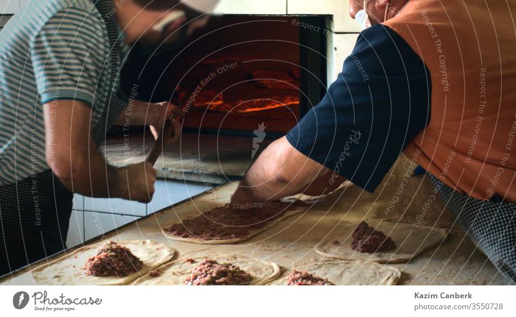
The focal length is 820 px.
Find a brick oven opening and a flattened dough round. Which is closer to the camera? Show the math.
Brick oven opening: pixel (239, 75), depth ≈ 271.8 cm
Flattened dough round: pixel (186, 268), depth ≈ 181.6 cm
Comparison: 181.6 < 271.8
Closer to the camera: flattened dough round
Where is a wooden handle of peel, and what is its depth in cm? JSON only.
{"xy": [160, 144], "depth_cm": 222.2}
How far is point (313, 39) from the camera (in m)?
2.572
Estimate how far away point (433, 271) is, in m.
1.828
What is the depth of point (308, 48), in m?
2.582
